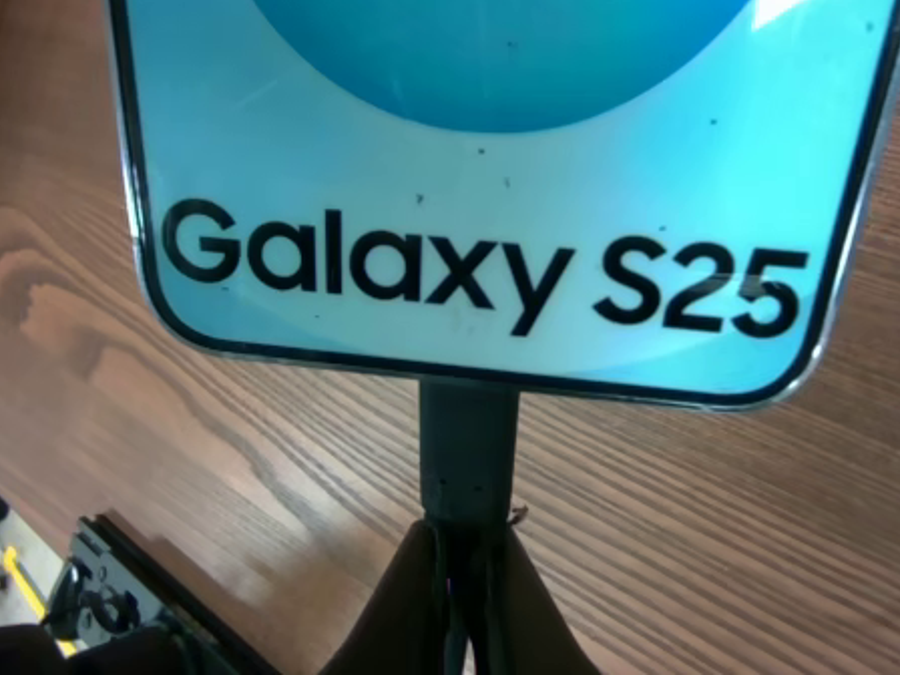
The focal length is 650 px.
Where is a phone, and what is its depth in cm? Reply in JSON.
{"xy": [491, 153], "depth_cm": 5.9}
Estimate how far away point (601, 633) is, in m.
0.313
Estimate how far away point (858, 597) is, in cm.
26.5
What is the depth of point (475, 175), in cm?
6.0
